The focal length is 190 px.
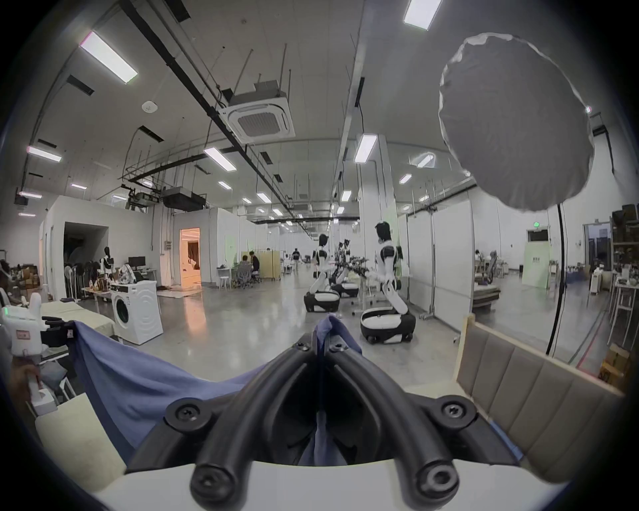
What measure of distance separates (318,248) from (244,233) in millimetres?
5288

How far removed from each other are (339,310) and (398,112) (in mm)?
5705

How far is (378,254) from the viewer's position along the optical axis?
2.347 meters

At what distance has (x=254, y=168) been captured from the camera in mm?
4905

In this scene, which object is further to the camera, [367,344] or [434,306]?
[434,306]

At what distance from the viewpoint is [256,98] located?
201.6 cm

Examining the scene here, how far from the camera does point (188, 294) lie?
5.211 metres

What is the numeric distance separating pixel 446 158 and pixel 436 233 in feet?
20.050

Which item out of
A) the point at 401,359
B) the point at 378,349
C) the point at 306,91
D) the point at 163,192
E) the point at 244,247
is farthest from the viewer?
the point at 244,247

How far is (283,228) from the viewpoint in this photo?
8109mm

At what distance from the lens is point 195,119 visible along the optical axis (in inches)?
146.60

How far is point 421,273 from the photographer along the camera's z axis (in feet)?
10.993

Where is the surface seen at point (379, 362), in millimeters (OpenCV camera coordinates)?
(645, 1150, 1777)

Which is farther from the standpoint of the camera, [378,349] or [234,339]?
[234,339]

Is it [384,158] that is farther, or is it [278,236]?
[278,236]

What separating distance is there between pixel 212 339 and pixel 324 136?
22.168 ft

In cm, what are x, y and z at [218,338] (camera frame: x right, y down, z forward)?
(-153.3, 124.6, 243.8)

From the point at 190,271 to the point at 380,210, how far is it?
25.489 ft

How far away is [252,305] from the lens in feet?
14.512

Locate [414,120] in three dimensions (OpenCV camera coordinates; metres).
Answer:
(2.979, -4.232, 4.466)

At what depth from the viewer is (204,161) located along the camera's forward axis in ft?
21.181

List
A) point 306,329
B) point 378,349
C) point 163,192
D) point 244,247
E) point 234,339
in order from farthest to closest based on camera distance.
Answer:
1. point 244,247
2. point 163,192
3. point 306,329
4. point 234,339
5. point 378,349

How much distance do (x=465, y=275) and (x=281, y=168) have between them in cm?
799.5
